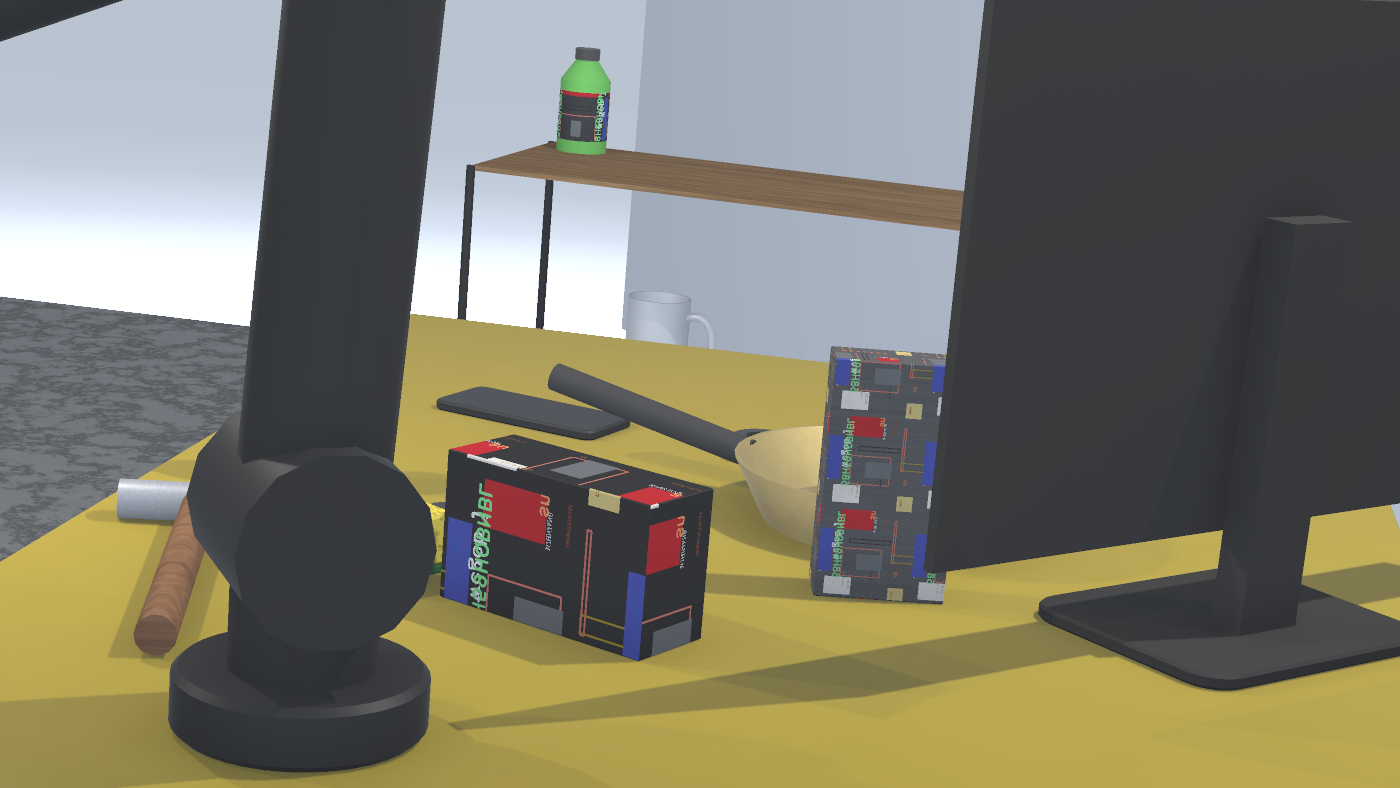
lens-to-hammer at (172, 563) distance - 1.49 m
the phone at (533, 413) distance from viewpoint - 2.01 m
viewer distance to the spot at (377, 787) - 1.24 m
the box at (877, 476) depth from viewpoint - 1.60 m
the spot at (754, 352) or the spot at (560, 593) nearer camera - the spot at (560, 593)
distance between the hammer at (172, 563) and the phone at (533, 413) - 0.56 m
